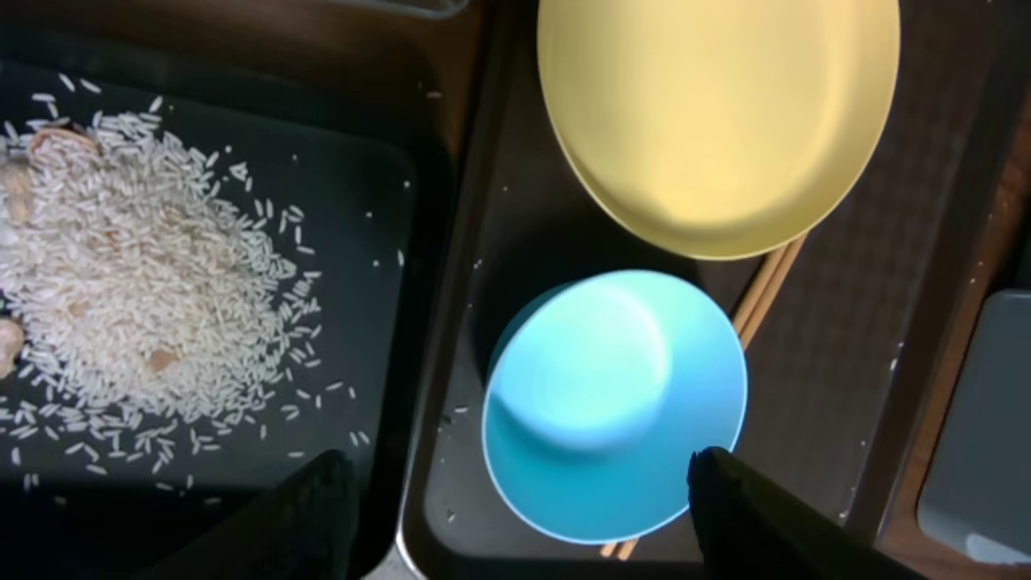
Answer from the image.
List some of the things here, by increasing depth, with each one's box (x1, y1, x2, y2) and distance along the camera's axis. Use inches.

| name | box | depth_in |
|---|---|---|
| white rice pile | [0, 114, 311, 425] | 7.7 |
| black tray | [0, 23, 454, 578] | 8.6 |
| yellow bowl | [538, 0, 899, 259] | 10.0 |
| blue bowl | [482, 271, 747, 545] | 10.2 |
| wooden chopstick | [601, 234, 807, 561] | 11.0 |
| dark brown tray | [401, 0, 1026, 578] | 12.0 |
| gray plastic object | [917, 290, 1031, 564] | 12.5 |

